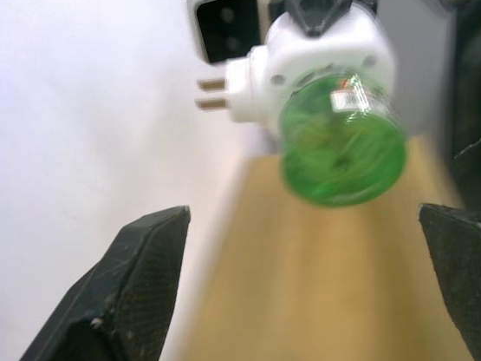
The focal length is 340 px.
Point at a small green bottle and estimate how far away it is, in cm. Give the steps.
Location: (343, 140)
Endpoints: (340, 75), (346, 205)
Size in pixels = √((346 − 340)² + (205 − 75)²) = 130 px
True size ≈ 5.2 cm
Depth = focal length × true size ÷ size in pixels = 340 × 5.2 ÷ 130 = 13.6 cm
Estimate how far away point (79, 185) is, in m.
0.251
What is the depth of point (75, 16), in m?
0.265
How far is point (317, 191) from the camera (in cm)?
13.6
